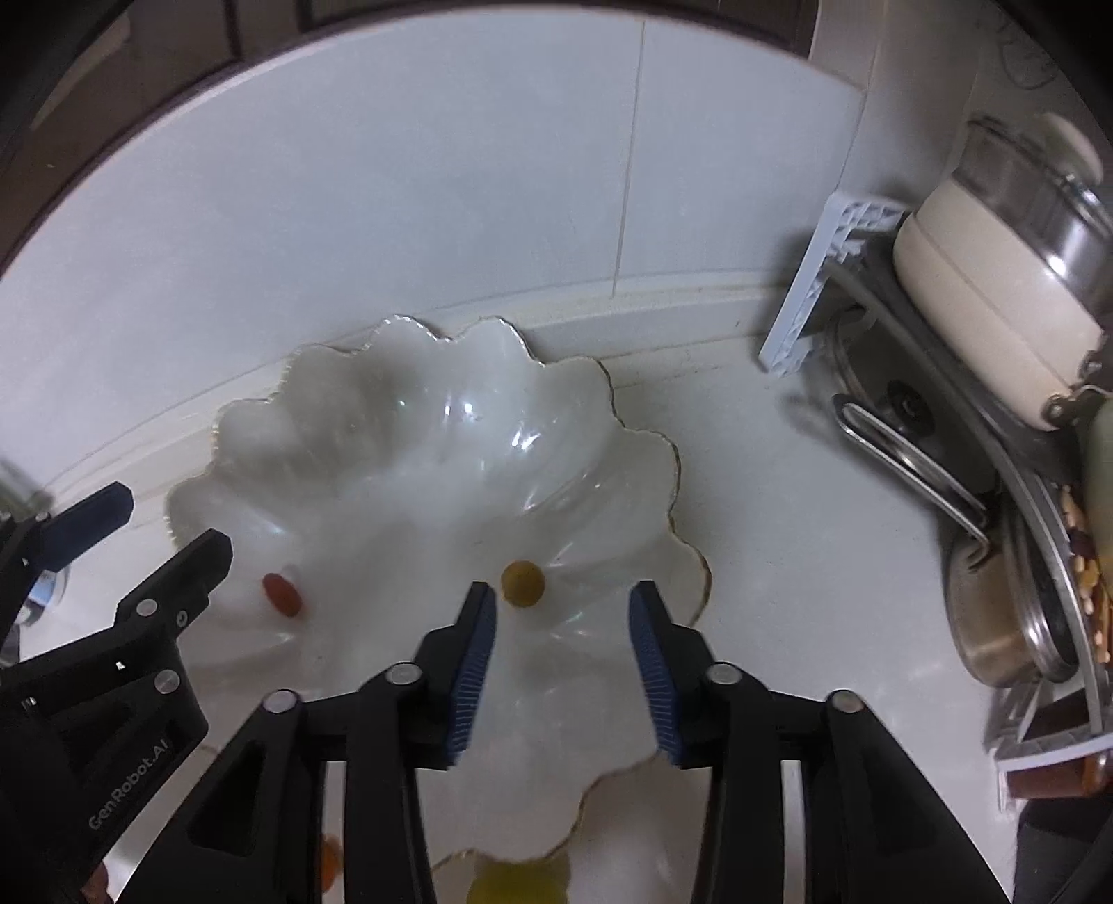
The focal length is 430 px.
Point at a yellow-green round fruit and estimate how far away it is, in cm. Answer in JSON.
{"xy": [522, 583], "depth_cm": 20.9}
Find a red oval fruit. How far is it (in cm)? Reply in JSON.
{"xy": [281, 594], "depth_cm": 20.0}
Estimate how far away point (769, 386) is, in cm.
31.7
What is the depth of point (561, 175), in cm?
19.8
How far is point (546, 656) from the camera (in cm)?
20.0
